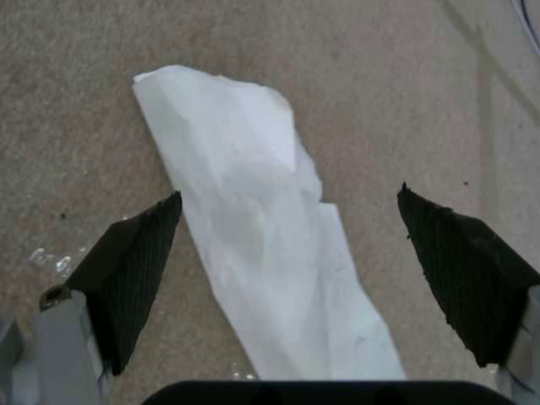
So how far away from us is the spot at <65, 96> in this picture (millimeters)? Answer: 175 millimeters
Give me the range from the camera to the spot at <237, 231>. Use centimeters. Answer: 18.7 centimeters
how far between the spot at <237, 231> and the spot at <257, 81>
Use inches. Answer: 4.6 inches
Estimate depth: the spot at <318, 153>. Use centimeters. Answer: 26.1 centimeters
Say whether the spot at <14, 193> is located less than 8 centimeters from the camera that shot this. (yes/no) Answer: no
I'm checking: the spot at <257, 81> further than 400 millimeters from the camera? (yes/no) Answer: no
